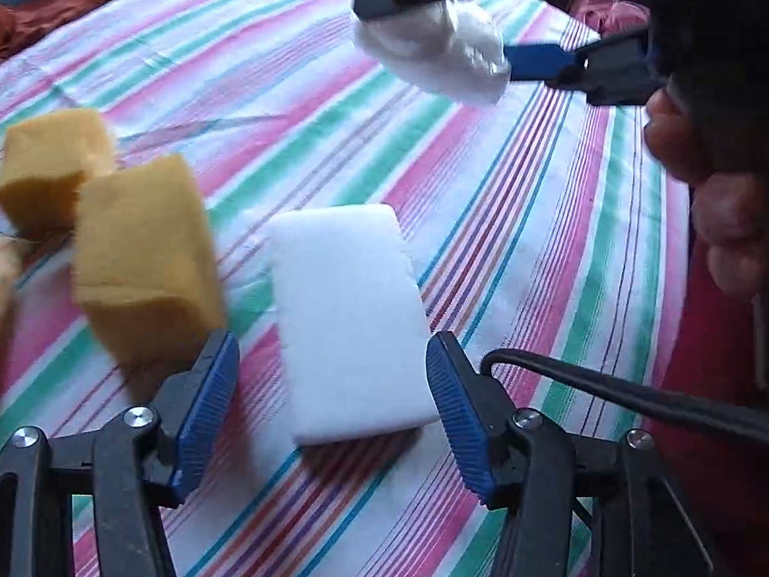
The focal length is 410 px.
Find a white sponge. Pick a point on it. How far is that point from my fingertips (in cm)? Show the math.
Where the fingertips would meet: at (330, 334), depth: about 13.1 cm
White sponge: at (353, 323), depth: about 14.9 cm
Ahead = object depth - fingertip depth = 14.9 - 13.1 = 1.8 cm
Right of the fingertips: about 0.8 cm
Down from the fingertips: about 0.1 cm
Distance = sqrt(ahead^2 + right^2 + down^2) = sqrt(1.8^2 + 0.8^2 + 0.1^2) = 2.0 cm
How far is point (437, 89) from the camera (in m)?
0.154
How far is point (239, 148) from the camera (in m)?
0.223
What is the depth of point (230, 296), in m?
0.172
